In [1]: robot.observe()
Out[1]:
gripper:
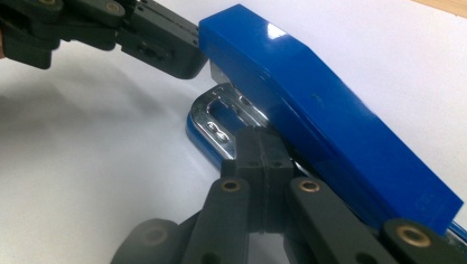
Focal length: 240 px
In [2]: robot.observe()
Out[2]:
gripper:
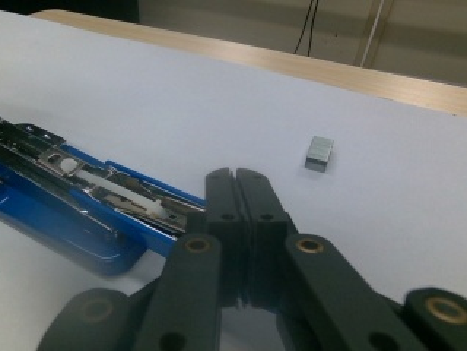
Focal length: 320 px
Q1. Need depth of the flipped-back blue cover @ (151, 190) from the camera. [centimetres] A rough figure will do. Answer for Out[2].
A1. 13 centimeters

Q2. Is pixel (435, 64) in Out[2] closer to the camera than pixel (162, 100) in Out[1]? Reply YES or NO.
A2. NO

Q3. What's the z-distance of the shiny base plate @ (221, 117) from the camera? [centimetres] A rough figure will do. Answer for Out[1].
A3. 12 centimeters

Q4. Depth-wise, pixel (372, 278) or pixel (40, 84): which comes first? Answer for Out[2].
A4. pixel (372, 278)

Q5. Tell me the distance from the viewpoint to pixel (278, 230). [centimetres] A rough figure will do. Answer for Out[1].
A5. 7 centimeters

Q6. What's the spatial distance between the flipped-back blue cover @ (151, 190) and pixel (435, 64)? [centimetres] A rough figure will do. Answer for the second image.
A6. 140 centimeters

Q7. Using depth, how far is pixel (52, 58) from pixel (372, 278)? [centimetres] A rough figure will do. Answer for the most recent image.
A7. 34 centimeters

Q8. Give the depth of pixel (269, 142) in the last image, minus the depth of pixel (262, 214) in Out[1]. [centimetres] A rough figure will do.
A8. 14 centimeters

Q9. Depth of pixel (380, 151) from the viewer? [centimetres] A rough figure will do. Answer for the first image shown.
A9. 8 centimeters

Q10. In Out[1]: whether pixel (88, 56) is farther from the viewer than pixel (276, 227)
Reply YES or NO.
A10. YES

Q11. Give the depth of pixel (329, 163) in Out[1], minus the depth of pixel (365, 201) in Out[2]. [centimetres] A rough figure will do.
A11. -10 centimeters

